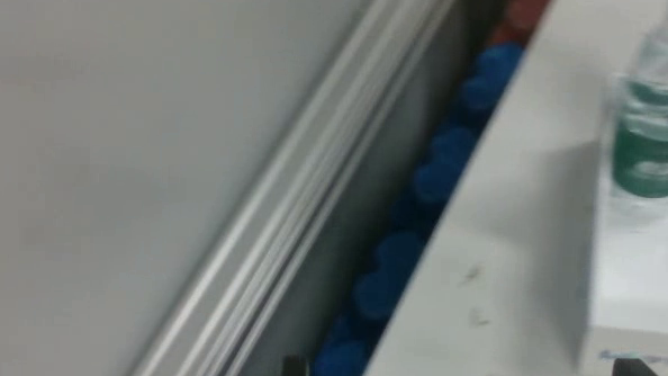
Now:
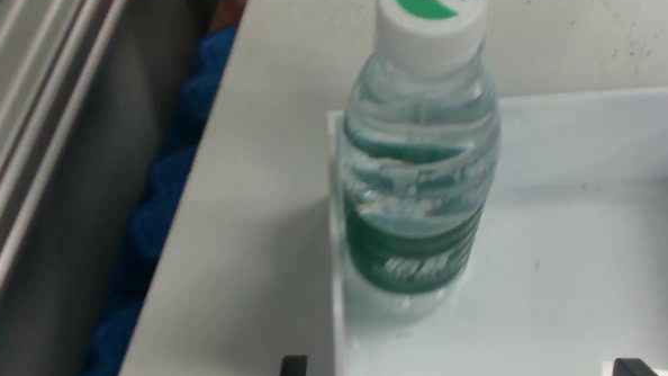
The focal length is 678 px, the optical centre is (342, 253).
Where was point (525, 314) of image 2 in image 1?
out of view
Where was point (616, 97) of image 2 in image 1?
out of view
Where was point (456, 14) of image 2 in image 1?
out of view
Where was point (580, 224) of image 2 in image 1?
out of view
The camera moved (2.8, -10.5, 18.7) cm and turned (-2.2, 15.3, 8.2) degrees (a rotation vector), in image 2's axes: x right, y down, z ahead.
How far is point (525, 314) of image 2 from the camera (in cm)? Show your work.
Match in image 1: out of view, so can't triangulate
Depth by eye: about 35.8 cm
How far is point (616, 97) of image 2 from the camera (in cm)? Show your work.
Match in image 1: out of view, so can't triangulate
Depth by eye: about 32.7 cm
